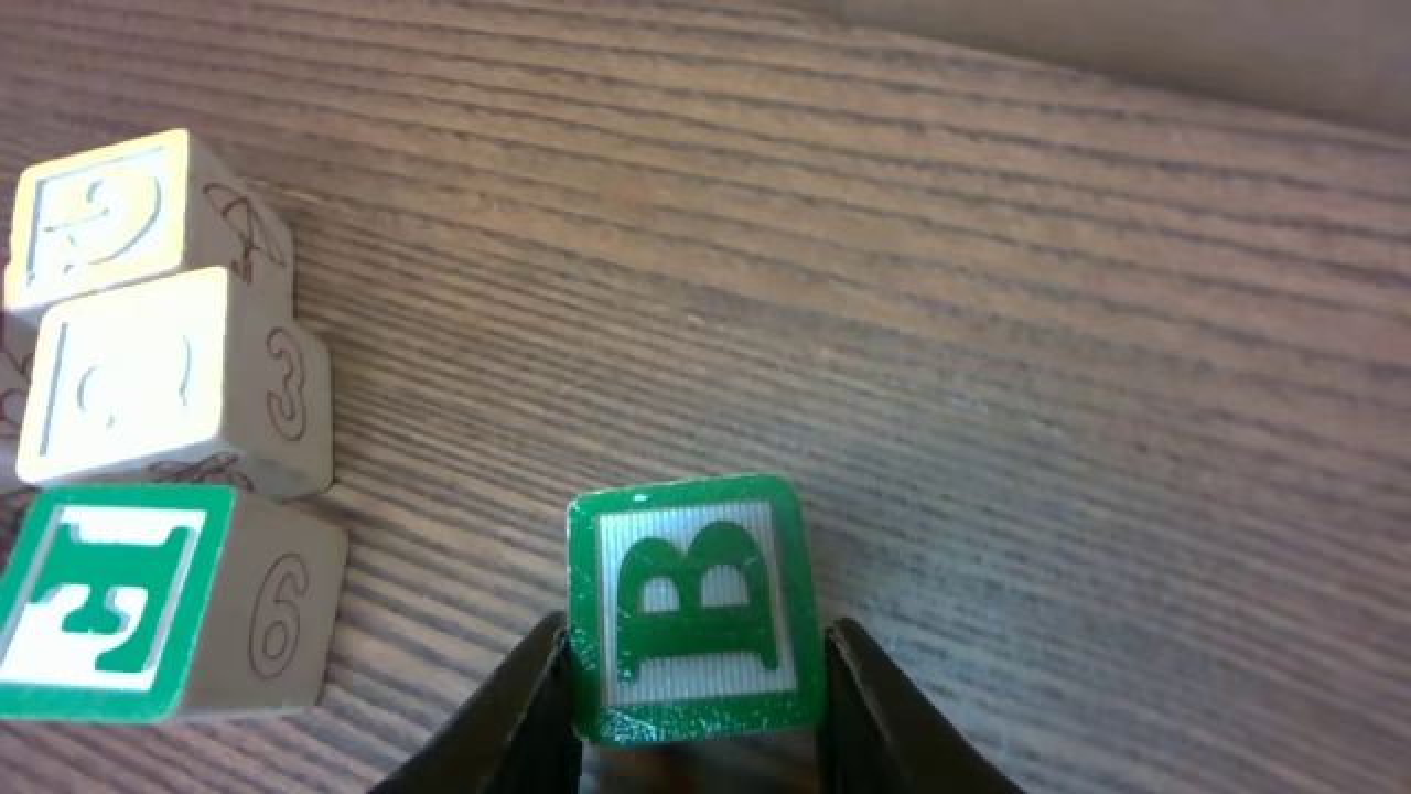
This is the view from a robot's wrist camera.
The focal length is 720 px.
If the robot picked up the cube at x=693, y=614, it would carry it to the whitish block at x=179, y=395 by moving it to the left in the frame.
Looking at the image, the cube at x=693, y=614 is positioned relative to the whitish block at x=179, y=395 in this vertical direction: down.
